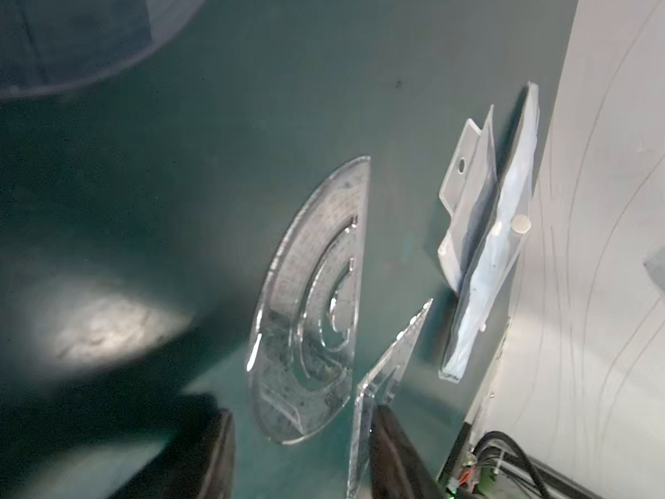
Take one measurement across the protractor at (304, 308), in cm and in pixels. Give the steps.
Physical size ≈ 8.4 cm
Endpoints: (293, 444), (315, 189)
Size in pixels = √((315 - 293)² + (444 - 189)²) = 256 px
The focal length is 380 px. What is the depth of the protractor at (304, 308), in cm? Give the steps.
Depth = focal length · physical size / size in pixels = 380 · 8.4 / 256 = 12.5 cm
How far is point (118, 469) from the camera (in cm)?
7.4
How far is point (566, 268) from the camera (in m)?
0.539
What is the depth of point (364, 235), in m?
0.133
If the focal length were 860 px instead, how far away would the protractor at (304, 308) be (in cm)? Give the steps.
Depth = focal length · physical size / size in pixels = 860 · 8.4 / 256 = 28.2 cm
